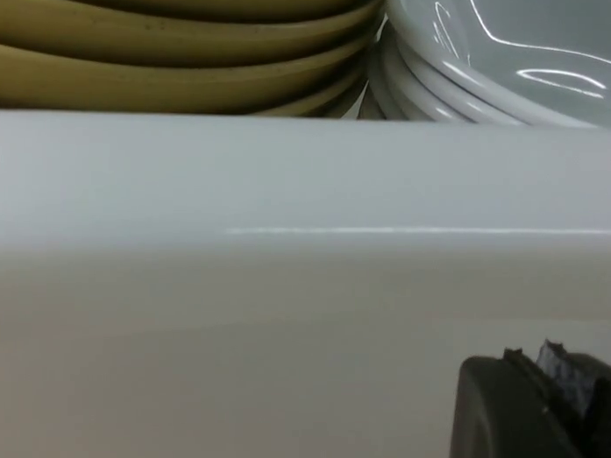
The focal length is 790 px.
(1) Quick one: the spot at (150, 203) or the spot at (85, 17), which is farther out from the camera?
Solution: spot at (85, 17)
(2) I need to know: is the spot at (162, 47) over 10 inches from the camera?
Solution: no
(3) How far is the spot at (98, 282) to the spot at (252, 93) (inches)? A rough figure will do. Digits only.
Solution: 4
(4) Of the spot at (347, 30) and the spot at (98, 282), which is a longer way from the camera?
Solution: spot at (347, 30)
